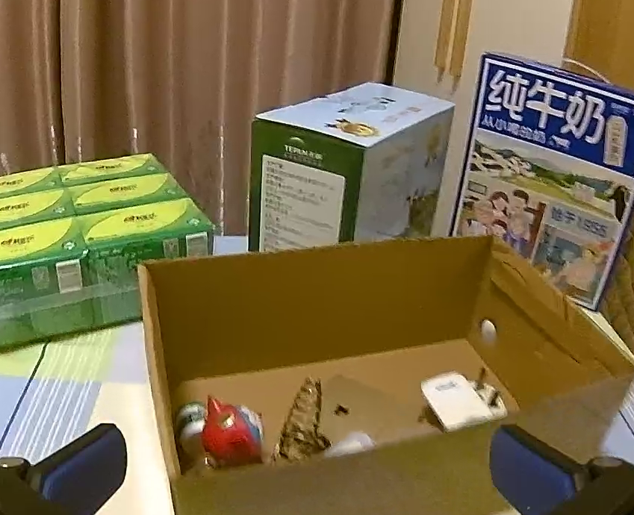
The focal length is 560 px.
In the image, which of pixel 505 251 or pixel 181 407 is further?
pixel 505 251

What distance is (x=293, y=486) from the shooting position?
27.9cm

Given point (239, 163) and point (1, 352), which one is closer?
point (1, 352)

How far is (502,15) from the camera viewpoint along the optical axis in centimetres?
83.9

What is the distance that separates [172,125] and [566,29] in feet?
3.608

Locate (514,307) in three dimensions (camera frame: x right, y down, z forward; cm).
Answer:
(18.8, 4.6, 50.4)

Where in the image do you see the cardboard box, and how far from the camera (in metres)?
[325,510], 0.302 metres

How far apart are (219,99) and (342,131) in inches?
39.29

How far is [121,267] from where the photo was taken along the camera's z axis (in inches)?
20.51

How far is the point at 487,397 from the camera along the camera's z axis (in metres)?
0.478

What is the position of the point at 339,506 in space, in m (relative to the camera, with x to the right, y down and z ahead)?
(0.013, 0.146, 0.305)

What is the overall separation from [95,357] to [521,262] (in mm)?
416

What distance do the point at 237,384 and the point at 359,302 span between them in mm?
135

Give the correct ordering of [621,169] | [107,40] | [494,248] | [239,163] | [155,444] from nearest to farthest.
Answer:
[155,444], [494,248], [621,169], [107,40], [239,163]

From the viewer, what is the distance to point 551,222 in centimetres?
65.6

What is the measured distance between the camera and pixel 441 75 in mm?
1119

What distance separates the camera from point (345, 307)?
50.9 cm

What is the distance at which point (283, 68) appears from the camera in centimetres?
140.5

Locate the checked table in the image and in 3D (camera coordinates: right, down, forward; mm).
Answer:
(26,409), at (-260, 132, 436)
